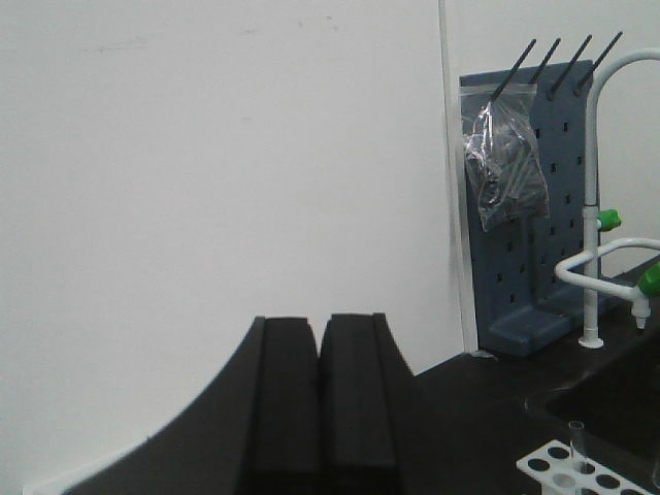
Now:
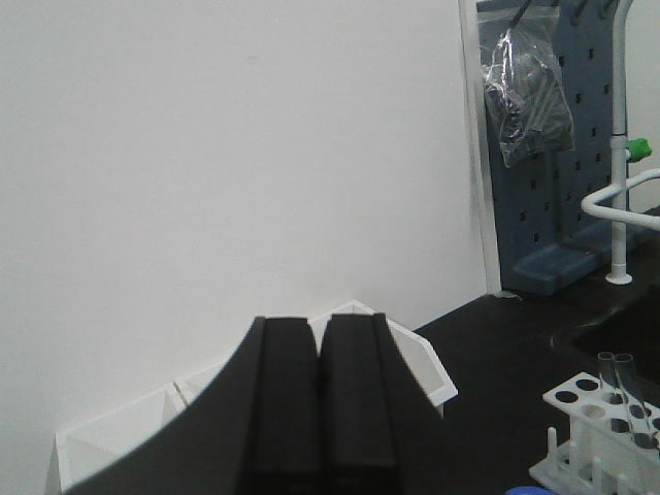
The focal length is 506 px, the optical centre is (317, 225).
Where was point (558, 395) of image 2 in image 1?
[531, 463]
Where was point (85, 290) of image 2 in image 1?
[68, 338]
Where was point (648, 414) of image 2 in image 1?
[616, 484]
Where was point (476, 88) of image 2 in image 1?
[458, 155]
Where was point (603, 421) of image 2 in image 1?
[574, 490]
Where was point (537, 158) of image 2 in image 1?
[514, 223]
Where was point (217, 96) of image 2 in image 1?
[212, 153]
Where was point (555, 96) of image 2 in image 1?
[531, 166]
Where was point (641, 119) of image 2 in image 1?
[613, 191]
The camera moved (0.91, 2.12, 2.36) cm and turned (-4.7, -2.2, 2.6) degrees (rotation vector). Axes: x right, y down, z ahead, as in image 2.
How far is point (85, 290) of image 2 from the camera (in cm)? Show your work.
Match in image 1: (68, 338)
Lens distortion: small
With the camera's turn undone = (68, 338) rotated by (4.7, 2.2, -2.6) degrees = (100, 304)
Shift in x = 100 − 85 = 15 px
Pixels from centre = 100 − 317 = -217 px
Depth = (focal length × move right − pixels from centre × move ahead) ÷ shift = (506 × 0.91 − (-217) × 2.36) ÷ 15 = (460.46 − (-512.12)) ÷ 15 = 972.58 ÷ 15 = 64.8 cm
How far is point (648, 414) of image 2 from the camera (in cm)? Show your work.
Match in image 1: (616, 484)
Lens distortion: small
With the camera's turn undone = (616, 484) rotated by (4.7, 2.2, -2.6) degrees = (642, 425)
Shift in y = 425 − 414 = 11 px
Pixels from centre = 425 − 225 = 200 px
Depth = (focal length × move down − pixels from centre × move ahead) ÷ shift = (506 × 2.12 − 200 × 2.36) ÷ 11 = (1072.72 − 472) ÷ 11 = 600.72 ÷ 11 = 54.6 cm
